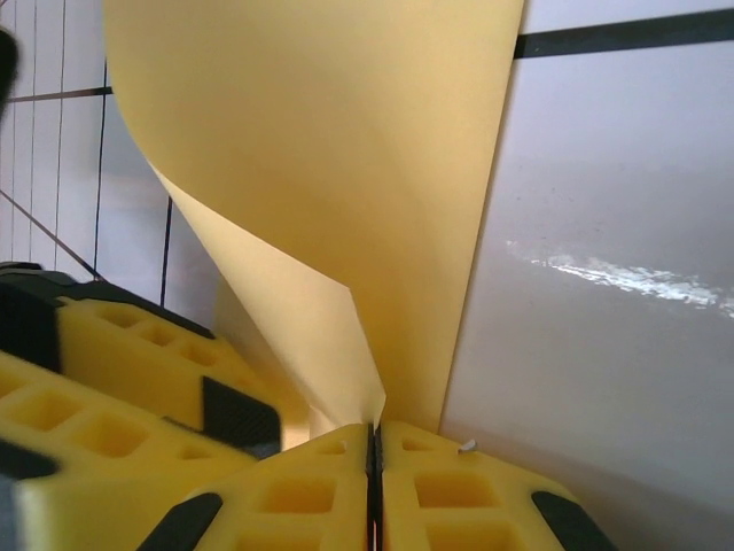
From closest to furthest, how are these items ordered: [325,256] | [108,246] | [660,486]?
[660,486] → [325,256] → [108,246]

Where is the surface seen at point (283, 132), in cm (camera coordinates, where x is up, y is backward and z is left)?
(3.6, -11.1, 2.0)

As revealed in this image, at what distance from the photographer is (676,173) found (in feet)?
0.200

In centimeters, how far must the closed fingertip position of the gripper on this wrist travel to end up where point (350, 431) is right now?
1.2

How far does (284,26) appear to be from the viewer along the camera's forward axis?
0.106m

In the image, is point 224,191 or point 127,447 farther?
point 224,191

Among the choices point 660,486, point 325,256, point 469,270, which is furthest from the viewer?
point 325,256

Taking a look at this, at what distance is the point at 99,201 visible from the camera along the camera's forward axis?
249 mm

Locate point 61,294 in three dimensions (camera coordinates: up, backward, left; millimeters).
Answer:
(-4, -116, 79)

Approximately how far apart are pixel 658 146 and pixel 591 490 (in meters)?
0.052

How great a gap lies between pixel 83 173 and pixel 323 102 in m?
0.236

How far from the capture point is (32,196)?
38.6 cm

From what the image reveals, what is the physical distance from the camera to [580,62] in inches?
2.73

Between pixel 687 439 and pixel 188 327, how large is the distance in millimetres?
118

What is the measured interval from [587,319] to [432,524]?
0.124 ft

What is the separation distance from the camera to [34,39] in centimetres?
36.6

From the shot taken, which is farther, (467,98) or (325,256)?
(325,256)

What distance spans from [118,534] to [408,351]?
0.059 m

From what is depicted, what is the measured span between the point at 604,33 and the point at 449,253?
4.2cm

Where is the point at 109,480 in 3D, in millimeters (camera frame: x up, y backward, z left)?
(-31, -70, 40)

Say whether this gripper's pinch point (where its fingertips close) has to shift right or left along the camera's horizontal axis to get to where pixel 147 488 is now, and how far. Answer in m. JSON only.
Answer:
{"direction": "left", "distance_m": 0.038}

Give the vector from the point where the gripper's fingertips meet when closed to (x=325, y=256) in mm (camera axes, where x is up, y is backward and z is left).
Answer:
(40, -14, 12)

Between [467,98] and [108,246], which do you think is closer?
[467,98]

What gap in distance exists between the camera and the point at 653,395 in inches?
2.50

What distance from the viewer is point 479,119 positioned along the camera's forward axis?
0.267 feet

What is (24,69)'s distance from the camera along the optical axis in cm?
40.2

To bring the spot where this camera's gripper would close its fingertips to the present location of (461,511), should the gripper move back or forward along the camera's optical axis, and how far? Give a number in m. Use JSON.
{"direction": "back", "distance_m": 0.034}
